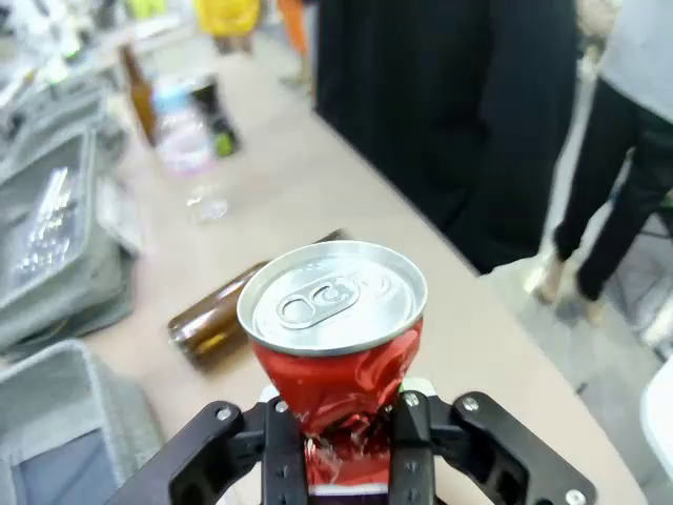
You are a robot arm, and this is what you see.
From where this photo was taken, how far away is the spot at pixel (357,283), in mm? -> 111 millimeters
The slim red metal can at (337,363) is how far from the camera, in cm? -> 9.1 centimeters
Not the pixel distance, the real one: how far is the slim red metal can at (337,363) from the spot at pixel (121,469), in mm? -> 197 millimeters
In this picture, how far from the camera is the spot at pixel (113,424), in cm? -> 21.1 centimeters
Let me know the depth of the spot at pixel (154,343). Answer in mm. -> 346 millimeters
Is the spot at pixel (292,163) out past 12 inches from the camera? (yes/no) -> yes
